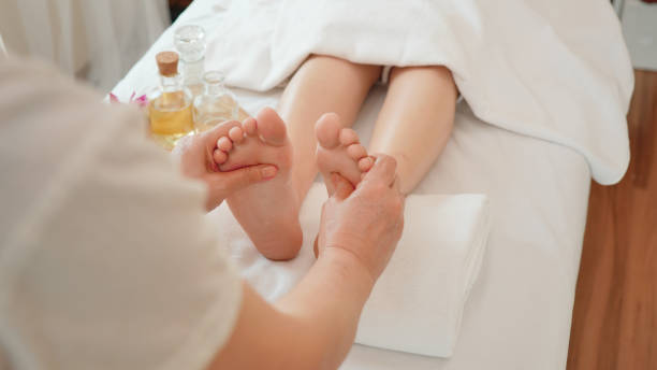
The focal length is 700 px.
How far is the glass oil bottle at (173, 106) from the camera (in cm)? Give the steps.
Endpoints: (166, 50), (172, 148)
Actual size ≈ 18.1 cm
Apparent size = √((172 - 166)² + (148 - 50)²) = 98 px
Distance from the camera = focal length · actual size / apparent size = 700 · 18.1 / 98 = 129.3 cm
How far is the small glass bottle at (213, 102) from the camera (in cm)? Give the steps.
Endpoints: (209, 71), (209, 129)
Actual size ≈ 11.0 cm
Apparent size = 129 - 71 = 58 px
Distance from the camera = focal length · actual size / apparent size = 700 · 11.0 / 58 = 132.8 cm
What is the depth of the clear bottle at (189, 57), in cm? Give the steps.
Endpoints: (193, 24), (193, 98)
Actual size ≈ 14.4 cm
Apparent size = 98 - 24 = 74 px
Distance from the camera = focal length · actual size / apparent size = 700 · 14.4 / 74 = 136.2 cm
